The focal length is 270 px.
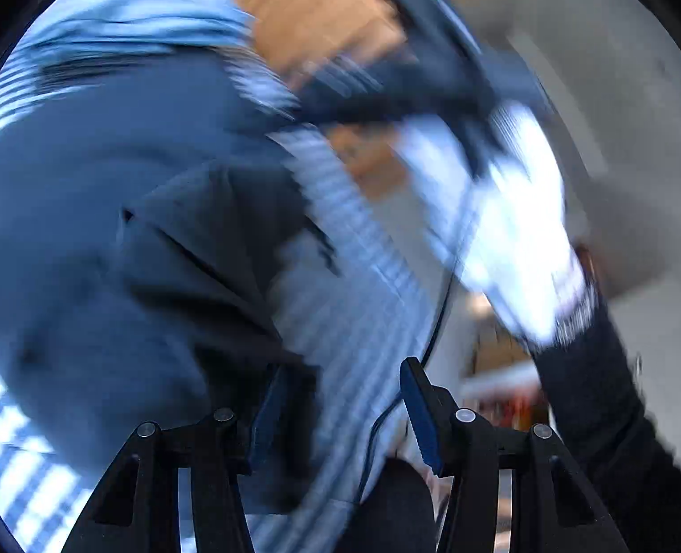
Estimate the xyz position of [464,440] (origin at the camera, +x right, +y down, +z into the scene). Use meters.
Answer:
(0.034, 0.045, 0.058)

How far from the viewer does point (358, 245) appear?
337 mm

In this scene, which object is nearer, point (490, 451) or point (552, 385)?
point (490, 451)

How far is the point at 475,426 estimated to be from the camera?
62 millimetres

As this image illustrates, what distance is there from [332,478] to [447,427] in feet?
0.560

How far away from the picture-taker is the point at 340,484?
18.0cm

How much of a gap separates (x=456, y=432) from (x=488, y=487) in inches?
0.94

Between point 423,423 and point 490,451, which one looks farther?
point 423,423

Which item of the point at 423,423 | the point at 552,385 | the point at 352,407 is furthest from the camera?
the point at 352,407

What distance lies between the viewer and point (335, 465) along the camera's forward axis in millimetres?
187

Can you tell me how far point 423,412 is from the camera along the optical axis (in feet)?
0.251

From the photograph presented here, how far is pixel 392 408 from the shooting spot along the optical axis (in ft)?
0.874

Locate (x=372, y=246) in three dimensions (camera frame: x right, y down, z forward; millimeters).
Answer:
(43, -41, 361)

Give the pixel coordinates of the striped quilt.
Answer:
(358, 234)

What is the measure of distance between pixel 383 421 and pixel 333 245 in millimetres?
198

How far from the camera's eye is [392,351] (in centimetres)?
30.6

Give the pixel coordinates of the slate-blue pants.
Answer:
(135, 208)

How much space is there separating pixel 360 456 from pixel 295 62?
566mm

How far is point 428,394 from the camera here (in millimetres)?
82
